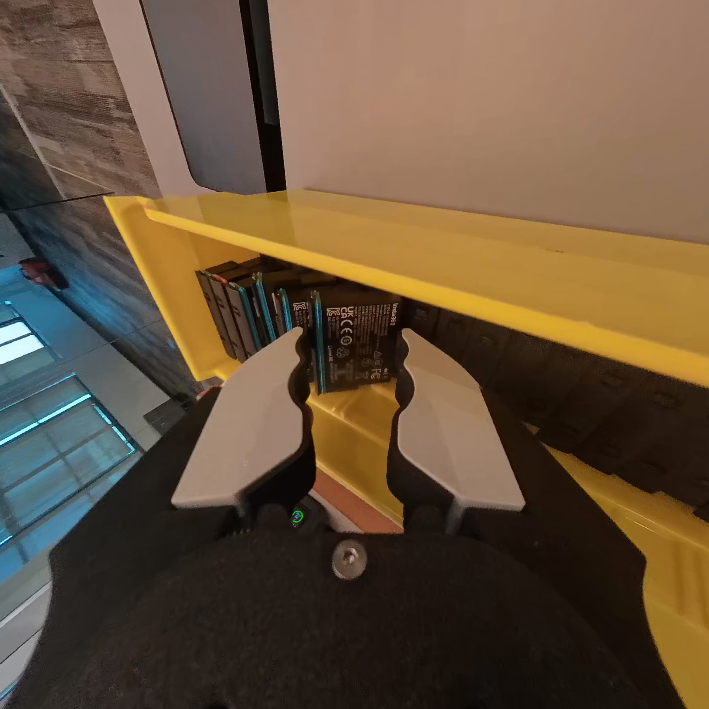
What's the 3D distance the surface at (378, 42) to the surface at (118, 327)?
547.1 centimeters.
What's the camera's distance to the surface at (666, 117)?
9.2 centimeters.
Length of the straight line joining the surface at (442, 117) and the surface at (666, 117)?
7.3 centimeters.
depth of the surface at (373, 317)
12.9 centimeters.
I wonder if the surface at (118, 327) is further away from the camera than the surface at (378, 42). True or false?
True.
